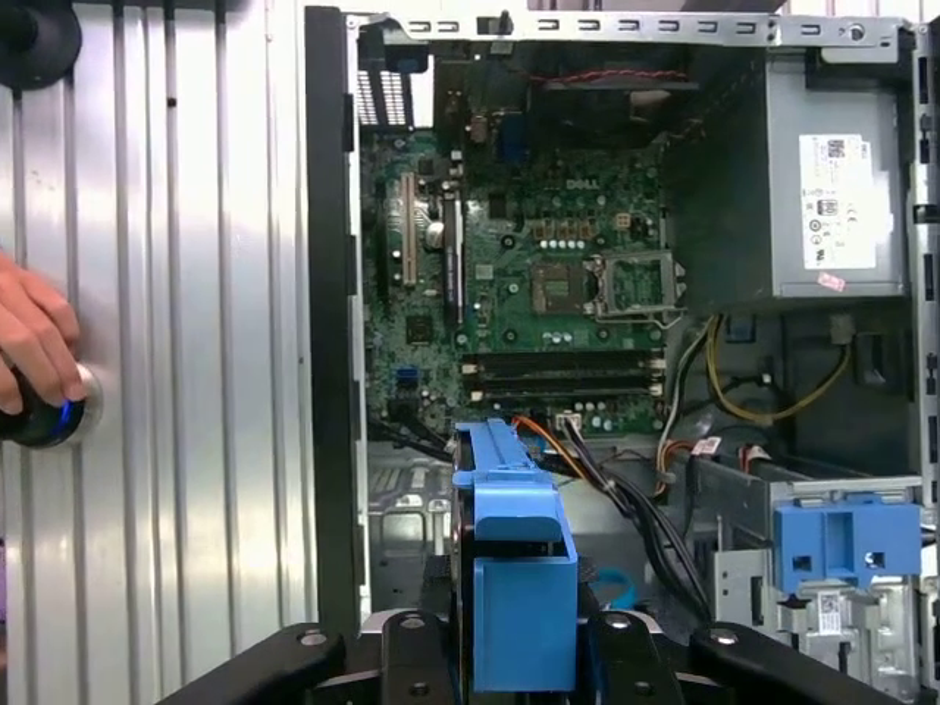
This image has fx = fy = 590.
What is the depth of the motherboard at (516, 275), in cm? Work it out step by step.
True span ≈ 20.6 cm
Opposite edges: (514, 413), (519, 153)
Span in the image = √((519 − 514)² + (413 − 153)²) = 260 px
Distance from the camera = focal length × true span / span in the image = 590 × 20.6 / 260 = 46.7 cm
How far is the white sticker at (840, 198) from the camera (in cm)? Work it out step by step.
True span ≈ 7.7 cm
Opposite edges: (838, 135), (844, 267)
Span in the image = √((844 − 838)² + (267 − 135)²) = 132 px
Distance from the camera = focal length × true span / span in the image = 590 × 7.7 / 132 = 34.4 cm
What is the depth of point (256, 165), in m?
0.47
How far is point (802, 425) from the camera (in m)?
0.45
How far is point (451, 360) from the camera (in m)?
0.46
